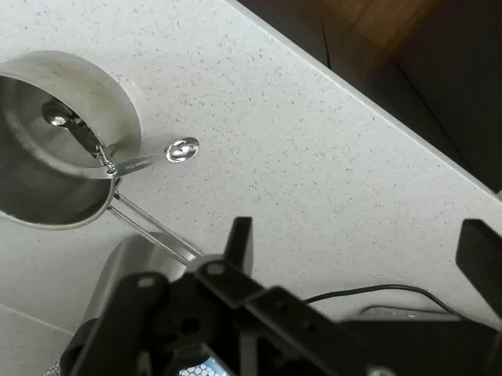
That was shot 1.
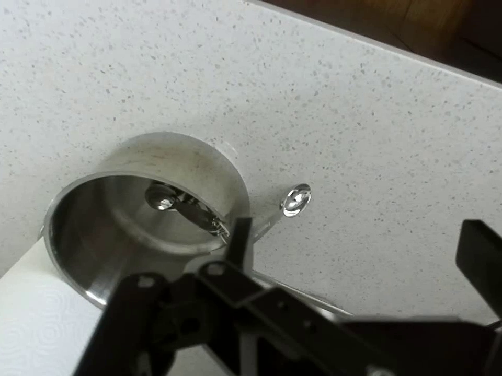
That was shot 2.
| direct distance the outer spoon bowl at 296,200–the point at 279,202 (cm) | 2.3 |
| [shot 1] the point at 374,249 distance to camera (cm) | 53.1 |
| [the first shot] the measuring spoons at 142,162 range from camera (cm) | 43.2 |
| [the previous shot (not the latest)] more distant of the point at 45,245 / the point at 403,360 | point at 45,245 |
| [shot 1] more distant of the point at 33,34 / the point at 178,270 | point at 178,270 |
